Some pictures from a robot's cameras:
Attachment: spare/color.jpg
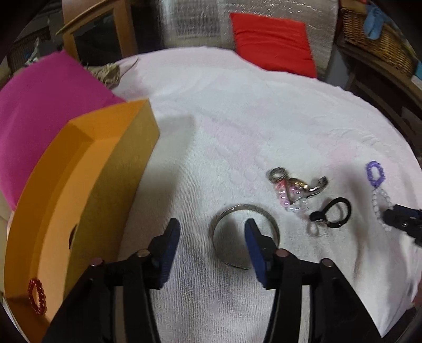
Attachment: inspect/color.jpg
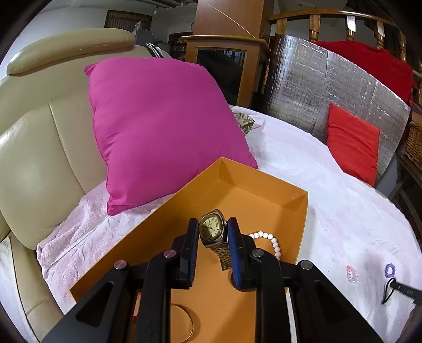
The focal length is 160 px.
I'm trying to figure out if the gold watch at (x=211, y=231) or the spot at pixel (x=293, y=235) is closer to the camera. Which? the gold watch at (x=211, y=231)
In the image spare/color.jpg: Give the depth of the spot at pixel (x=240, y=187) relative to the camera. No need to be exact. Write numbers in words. seventeen centimetres
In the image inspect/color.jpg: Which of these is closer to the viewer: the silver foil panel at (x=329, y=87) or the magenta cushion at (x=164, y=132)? the magenta cushion
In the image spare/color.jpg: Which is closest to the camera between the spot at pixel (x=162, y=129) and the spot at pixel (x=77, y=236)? the spot at pixel (x=77, y=236)
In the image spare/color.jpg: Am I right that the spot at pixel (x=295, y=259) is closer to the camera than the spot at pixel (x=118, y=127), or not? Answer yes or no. yes
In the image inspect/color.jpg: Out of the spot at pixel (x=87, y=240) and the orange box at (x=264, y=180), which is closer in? the spot at pixel (x=87, y=240)
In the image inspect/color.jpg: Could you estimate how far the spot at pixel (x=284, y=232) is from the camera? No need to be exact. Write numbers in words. twenty-seven centimetres
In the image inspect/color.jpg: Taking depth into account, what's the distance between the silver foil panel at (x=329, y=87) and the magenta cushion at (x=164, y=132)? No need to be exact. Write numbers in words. ninety-seven centimetres
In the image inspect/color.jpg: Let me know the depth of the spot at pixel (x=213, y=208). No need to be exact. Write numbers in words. thirty centimetres
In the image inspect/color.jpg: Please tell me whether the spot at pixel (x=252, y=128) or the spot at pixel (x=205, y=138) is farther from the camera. the spot at pixel (x=252, y=128)
